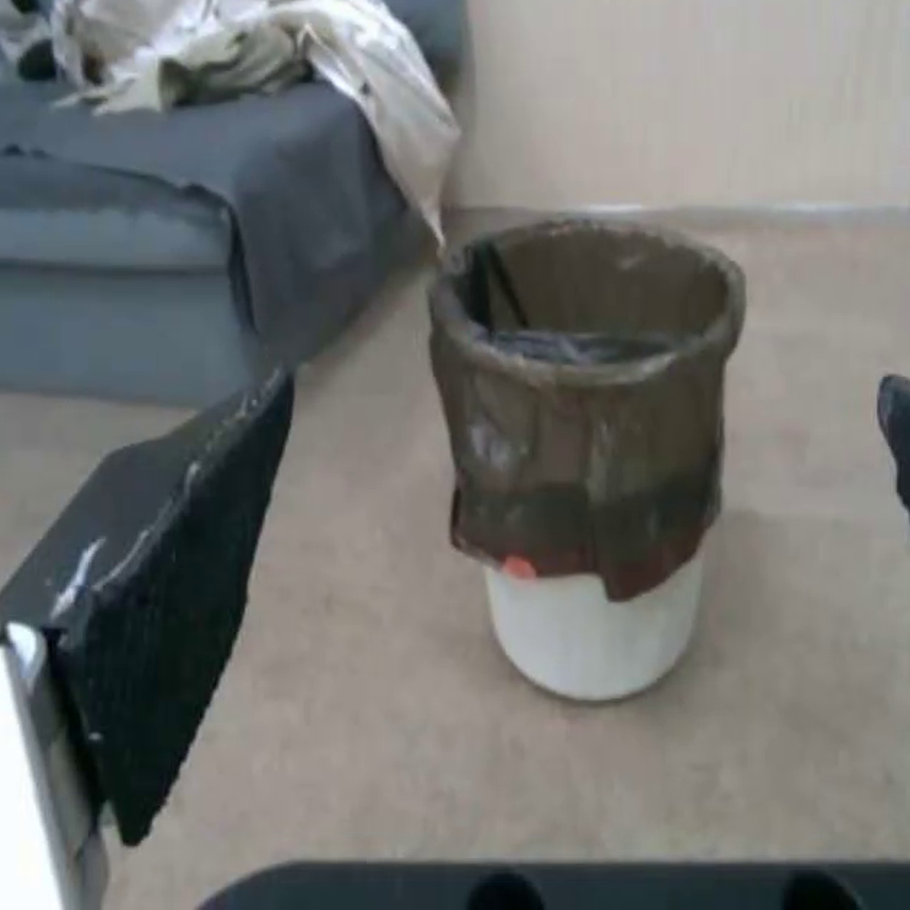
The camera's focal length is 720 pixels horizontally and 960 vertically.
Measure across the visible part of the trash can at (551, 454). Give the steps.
Real size ≈ 20.9 cm
Edge pixels: (450, 440), (719, 478)
Size in the image = √((719 - 450)² + (478 - 440)²) = 272 px
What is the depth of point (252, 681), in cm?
62.8
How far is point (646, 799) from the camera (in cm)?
51.9
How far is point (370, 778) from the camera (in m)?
0.548
